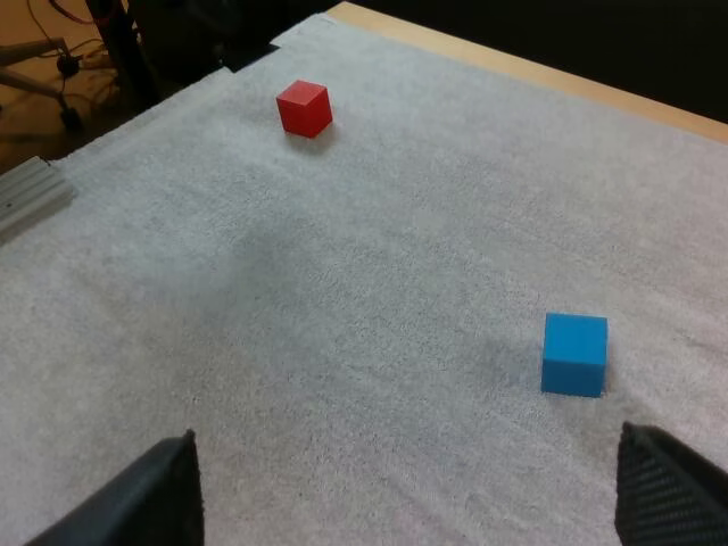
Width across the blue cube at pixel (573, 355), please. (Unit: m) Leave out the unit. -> 0.041
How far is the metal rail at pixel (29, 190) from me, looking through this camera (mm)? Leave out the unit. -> 693
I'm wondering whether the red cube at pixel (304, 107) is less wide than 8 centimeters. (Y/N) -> Y.
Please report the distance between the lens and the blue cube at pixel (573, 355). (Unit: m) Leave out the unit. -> 0.458
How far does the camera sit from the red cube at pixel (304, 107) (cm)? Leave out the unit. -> 70.1
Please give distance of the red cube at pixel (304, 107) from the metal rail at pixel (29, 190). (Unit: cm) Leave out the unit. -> 28.5
